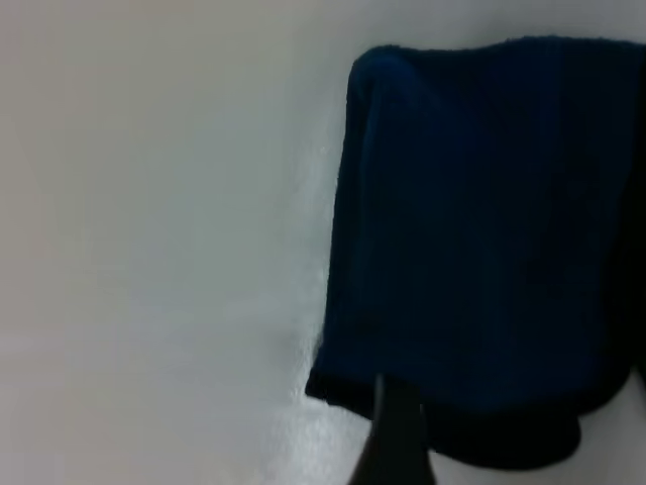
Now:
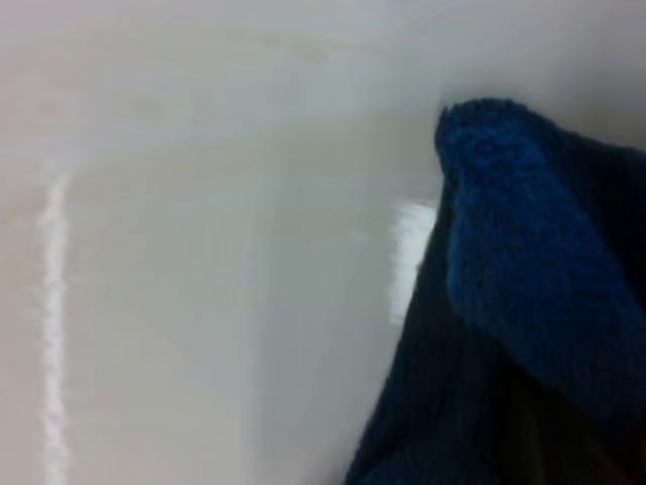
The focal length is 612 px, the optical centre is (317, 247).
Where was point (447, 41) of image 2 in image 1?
out of view
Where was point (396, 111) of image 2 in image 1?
out of view
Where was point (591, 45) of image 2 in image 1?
out of view
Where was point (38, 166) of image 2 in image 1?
out of view
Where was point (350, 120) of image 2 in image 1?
out of view
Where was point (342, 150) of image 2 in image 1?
out of view
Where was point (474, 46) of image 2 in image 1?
out of view
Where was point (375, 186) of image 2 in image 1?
out of view
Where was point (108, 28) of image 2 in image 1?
out of view
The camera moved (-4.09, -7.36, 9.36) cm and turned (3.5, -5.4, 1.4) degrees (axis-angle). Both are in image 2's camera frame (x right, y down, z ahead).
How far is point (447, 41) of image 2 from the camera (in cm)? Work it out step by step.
Match in image 1: out of view, so can't triangulate
Depth: about 12.9 cm
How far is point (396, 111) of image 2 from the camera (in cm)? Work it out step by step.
Match in image 1: out of view, so can't triangulate
Depth: about 13.1 cm
